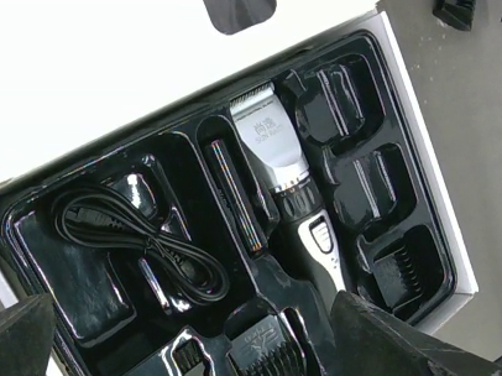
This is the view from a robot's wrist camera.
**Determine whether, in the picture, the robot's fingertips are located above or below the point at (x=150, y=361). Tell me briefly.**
In the picture, the robot's fingertips are above the point at (x=150, y=361).

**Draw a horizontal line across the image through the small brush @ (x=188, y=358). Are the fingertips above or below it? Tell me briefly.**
The fingertips appear above the small brush @ (x=188, y=358) in the image.

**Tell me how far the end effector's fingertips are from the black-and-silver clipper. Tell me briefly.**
Approximately 16.2 centimetres.

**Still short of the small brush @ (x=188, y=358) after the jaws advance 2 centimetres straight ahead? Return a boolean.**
true

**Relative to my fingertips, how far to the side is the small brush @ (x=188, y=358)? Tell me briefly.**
Roughly 0.1 centimetres left for the small brush @ (x=188, y=358).

